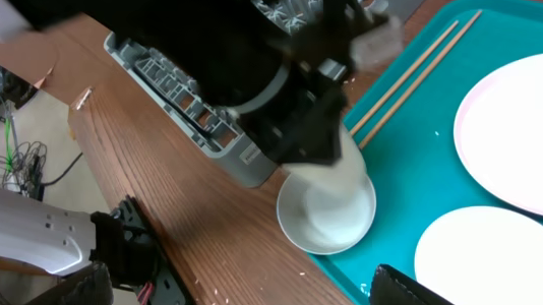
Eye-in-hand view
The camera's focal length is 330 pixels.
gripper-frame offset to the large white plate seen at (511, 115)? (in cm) right: 30.5 / down: 3.5 / forward: 28.5
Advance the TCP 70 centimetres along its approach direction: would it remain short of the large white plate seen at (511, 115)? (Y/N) N.
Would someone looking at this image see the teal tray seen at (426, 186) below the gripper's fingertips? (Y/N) N.
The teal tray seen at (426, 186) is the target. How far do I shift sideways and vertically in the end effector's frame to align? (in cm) right: 21.9 / down: 11.8
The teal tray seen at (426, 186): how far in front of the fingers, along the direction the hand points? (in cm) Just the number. 26.9
